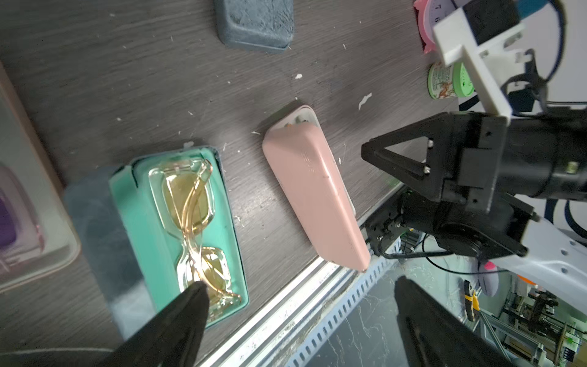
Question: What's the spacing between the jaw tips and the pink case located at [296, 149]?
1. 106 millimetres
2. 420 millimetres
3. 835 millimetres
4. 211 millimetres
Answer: 1

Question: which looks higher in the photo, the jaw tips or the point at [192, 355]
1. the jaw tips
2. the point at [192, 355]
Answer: 1

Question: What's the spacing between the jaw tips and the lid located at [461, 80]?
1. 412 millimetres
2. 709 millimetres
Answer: 1

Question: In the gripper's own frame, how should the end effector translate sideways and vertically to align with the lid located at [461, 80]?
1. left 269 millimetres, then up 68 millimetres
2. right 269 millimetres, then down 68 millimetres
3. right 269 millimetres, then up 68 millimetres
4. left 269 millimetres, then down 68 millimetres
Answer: 3

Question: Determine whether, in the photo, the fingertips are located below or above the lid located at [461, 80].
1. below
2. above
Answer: 1

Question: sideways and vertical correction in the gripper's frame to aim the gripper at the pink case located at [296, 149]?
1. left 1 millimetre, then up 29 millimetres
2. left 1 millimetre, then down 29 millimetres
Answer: 1

